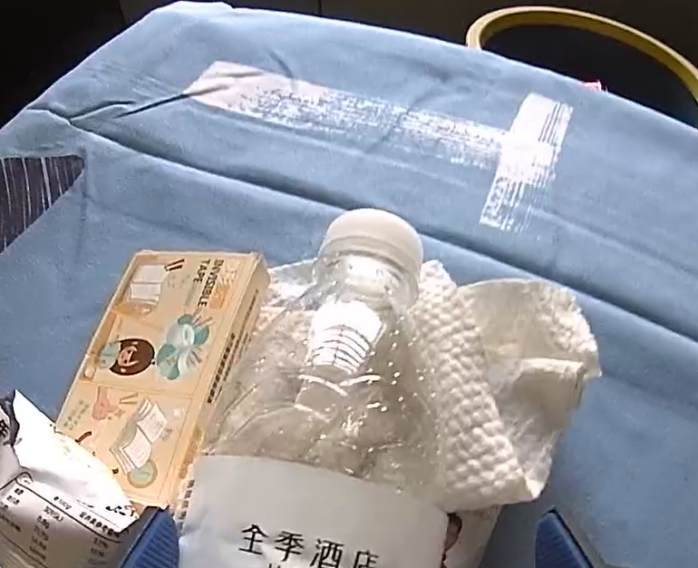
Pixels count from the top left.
Point to a silver wrapper, then give the depth in cm.
(34, 495), 11.4 centimeters
Say the depth of the point at (110, 396). Give it in cm. Leave out the unit.
17.3
Is there a small tape box in view?
yes
Where in the image do you see a crumpled white paper towel, and how far from the camera (in cm)?
(506, 379), 15.1 centimeters
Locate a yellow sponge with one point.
no yellow sponge visible
Is the point at (214, 288) farther from the camera than the point at (506, 467), or is it the other way around?
point at (214, 288)
